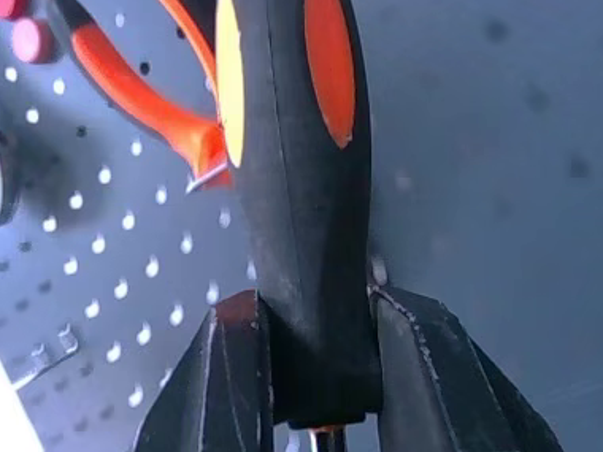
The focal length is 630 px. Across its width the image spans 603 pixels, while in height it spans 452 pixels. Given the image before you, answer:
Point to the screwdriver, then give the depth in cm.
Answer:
(295,175), 9.2 cm

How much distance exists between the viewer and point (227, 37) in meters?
0.10

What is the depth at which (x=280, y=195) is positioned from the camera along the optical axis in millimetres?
93

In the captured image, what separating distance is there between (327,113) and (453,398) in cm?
4.4

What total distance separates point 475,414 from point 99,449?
34.5 centimetres

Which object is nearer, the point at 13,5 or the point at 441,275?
the point at 441,275

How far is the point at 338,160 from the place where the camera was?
9.3cm

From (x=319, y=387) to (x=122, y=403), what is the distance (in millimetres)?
288

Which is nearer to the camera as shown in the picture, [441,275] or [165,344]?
[441,275]

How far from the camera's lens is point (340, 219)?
9.3 cm

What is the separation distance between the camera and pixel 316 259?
0.303 ft

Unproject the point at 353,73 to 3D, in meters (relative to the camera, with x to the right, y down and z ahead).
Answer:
(0.008, -0.023, 0.097)

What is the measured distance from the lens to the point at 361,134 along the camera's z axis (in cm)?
9.6

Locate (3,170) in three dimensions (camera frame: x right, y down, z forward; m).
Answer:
(-0.162, -0.030, 0.334)

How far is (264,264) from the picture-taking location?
9.6 centimetres

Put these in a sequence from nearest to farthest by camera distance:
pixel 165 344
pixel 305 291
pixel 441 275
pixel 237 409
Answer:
1. pixel 237 409
2. pixel 305 291
3. pixel 441 275
4. pixel 165 344

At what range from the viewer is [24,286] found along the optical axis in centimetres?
36.6
